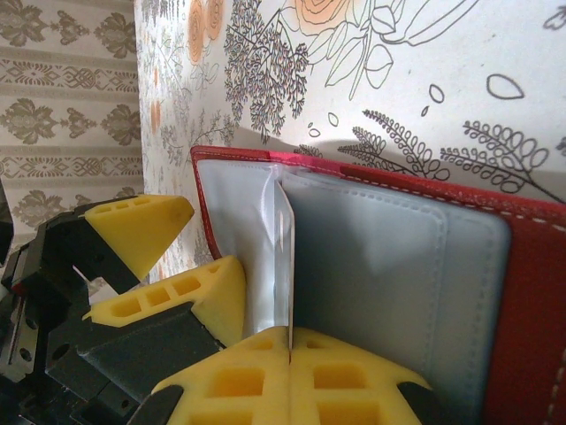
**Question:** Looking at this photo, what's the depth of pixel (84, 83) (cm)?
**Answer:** It's 54.8 centimetres away.

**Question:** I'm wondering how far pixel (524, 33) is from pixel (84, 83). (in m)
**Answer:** ~0.637 metres

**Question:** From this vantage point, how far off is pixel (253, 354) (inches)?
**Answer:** Pixel (253, 354) sits about 2.9 inches away.

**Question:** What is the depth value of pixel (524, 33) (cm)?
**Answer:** 5.3 centimetres, roughly.

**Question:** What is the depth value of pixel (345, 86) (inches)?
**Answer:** It's 3.6 inches away.

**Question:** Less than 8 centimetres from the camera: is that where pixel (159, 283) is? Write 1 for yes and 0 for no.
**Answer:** 0

